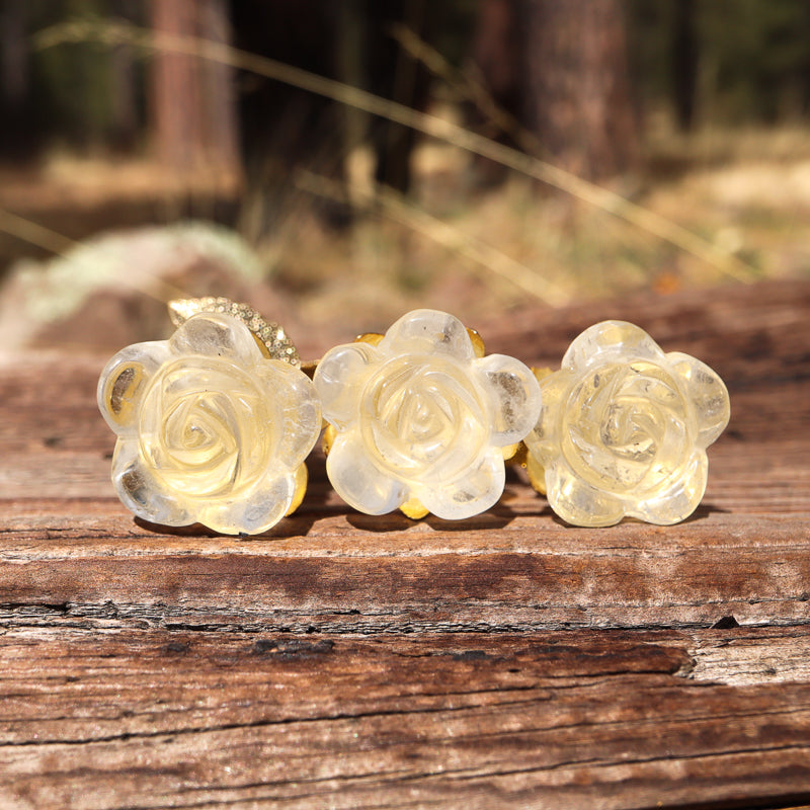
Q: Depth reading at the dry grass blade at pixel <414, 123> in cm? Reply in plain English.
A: The z-distance from the camera to the dry grass blade at pixel <414, 123> is 35.1 centimetres.
